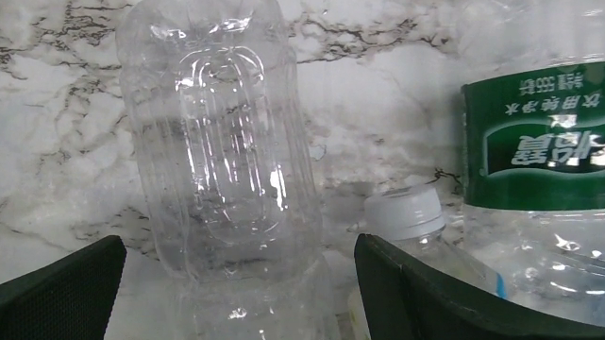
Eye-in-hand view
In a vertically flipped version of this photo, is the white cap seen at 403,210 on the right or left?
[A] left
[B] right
[B]
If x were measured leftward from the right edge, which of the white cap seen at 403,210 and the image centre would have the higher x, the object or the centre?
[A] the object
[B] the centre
[B]
